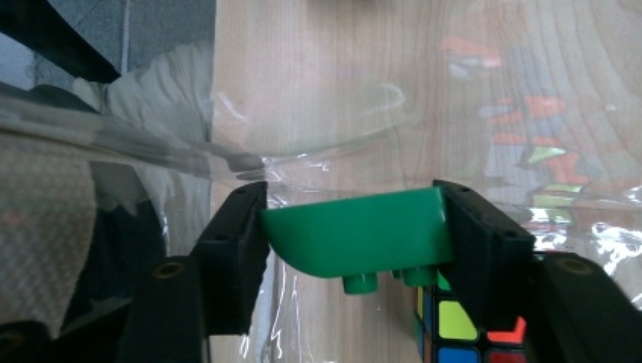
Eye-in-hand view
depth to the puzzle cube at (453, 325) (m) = 0.13
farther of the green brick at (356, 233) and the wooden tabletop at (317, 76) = wooden tabletop
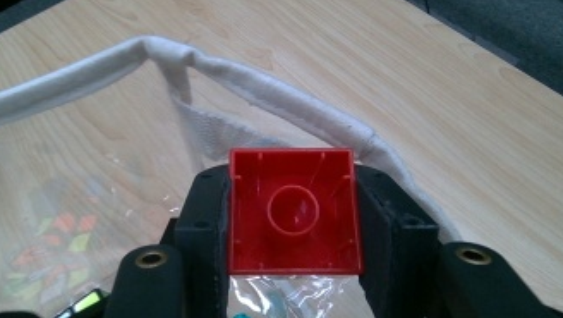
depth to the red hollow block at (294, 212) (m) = 0.10
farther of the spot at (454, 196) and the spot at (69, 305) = spot at (454, 196)
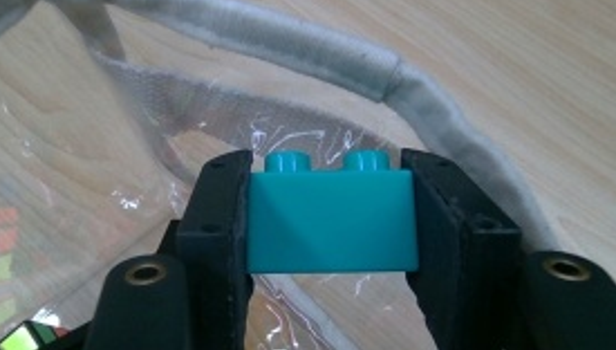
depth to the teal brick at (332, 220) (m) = 0.09
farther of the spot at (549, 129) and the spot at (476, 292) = spot at (549, 129)
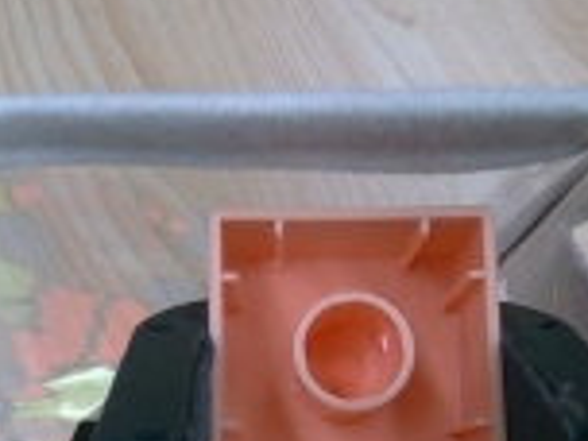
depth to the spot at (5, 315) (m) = 0.28
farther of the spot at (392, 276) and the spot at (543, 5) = spot at (543, 5)
